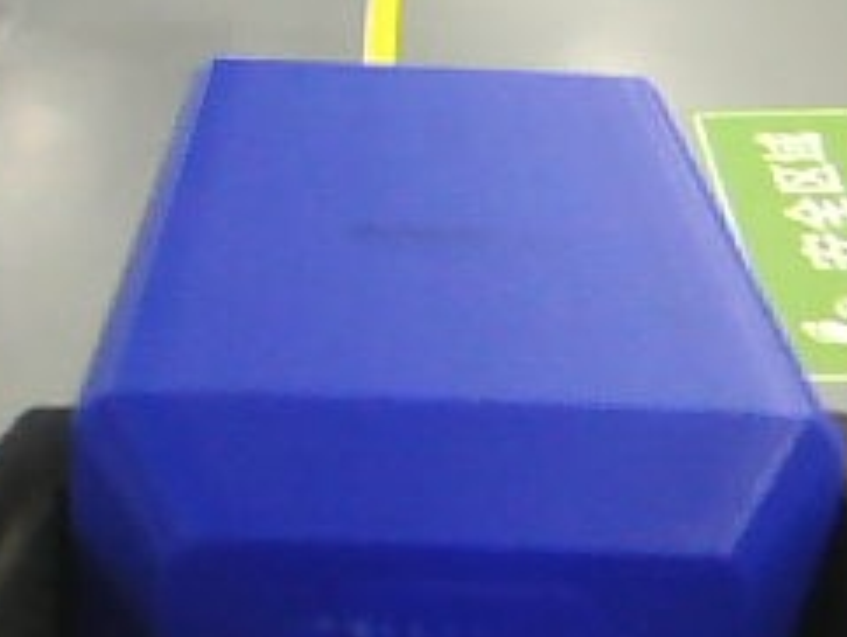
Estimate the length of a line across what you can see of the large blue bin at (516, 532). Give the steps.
True size: about 4.4 cm
Edge pixels: (75, 532), (824, 532)
Size in pixels = 824 - 75 = 749 px
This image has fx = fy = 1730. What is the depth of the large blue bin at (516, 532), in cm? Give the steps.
Distance from the camera = focal length * true size / size in pixels = 1730 * 4.4 / 749 = 10.2 cm
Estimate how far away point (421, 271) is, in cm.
12.1
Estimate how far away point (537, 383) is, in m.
0.11
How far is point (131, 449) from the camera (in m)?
0.10
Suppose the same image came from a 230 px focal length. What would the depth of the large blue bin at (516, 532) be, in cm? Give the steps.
Distance from the camera = focal length * true size / size in pixels = 230 * 4.4 / 749 = 1.4 cm
